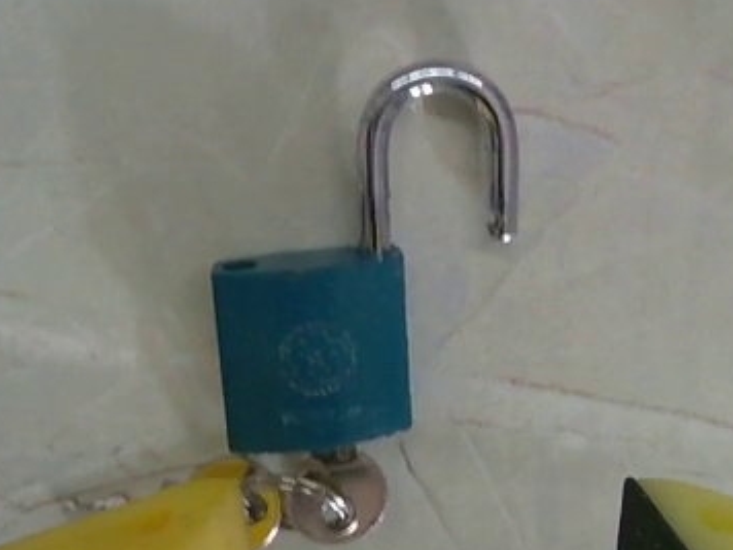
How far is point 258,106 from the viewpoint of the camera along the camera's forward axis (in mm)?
106

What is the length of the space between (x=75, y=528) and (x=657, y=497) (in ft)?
0.19

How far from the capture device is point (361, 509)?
11.9cm

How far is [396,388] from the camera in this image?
0.11 m

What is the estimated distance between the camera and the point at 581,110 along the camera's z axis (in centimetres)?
10.7

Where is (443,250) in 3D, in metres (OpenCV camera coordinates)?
(0.011, -0.003, 0.112)

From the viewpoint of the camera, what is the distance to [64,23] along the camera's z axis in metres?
0.10

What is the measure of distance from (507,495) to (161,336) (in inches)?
2.18

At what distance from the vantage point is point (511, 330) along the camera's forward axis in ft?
0.38

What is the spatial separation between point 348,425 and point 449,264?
0.084ft

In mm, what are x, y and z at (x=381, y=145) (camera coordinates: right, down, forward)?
(2, -17, 108)

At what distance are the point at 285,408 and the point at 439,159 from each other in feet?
0.13

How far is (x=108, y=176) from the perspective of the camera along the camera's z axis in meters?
0.11

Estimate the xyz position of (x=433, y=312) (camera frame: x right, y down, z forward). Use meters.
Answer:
(0.010, 0.005, 0.114)

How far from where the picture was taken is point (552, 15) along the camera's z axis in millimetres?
104

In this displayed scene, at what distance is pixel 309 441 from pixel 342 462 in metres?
0.01

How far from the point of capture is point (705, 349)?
11.7 centimetres
